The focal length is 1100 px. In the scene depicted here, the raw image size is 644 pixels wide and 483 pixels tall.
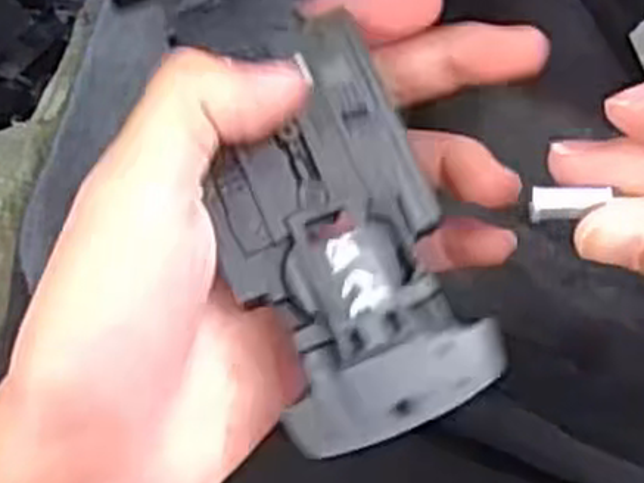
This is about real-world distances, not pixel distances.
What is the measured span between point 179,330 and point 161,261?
0.016 metres

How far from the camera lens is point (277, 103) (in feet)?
0.743

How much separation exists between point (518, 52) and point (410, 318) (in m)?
0.063

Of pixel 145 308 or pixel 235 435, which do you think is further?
pixel 235 435

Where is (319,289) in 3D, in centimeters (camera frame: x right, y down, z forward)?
(-0.1, 1.0, 23.1)

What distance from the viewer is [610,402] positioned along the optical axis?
347 mm

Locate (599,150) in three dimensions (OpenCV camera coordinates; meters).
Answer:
(0.052, -0.017, 0.207)

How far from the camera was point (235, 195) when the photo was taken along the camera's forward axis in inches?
9.18

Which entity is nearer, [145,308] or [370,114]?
[145,308]

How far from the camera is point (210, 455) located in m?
0.244

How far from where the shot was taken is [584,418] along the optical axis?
35.0 cm

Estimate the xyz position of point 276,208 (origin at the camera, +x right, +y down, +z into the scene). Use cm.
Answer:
(-1.0, -0.7, 23.3)

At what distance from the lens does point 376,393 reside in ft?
0.772

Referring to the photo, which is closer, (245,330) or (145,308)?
(145,308)

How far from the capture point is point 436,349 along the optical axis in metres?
0.239

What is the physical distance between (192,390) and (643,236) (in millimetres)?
101

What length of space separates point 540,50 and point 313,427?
9.4 centimetres

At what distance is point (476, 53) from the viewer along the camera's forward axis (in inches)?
9.49

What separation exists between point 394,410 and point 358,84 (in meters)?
0.071

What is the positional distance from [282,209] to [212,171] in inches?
0.66

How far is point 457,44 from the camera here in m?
0.242
